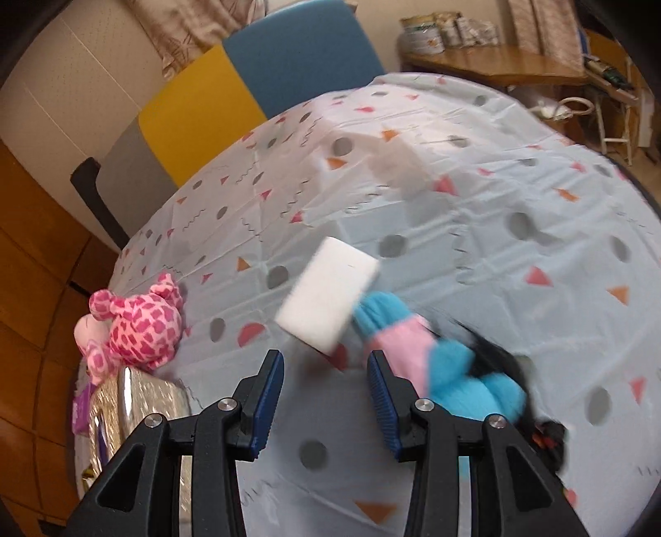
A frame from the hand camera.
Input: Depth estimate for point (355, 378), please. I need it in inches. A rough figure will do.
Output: About 8in.
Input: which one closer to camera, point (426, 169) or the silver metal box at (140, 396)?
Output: The silver metal box at (140, 396) is closest.
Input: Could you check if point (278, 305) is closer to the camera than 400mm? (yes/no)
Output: Yes.
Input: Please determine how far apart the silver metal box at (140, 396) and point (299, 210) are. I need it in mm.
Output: About 288mm, straight-line.
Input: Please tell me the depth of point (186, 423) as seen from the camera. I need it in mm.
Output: Point (186, 423) sits about 66mm away.
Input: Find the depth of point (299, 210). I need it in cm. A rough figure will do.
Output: Roughly 31cm.
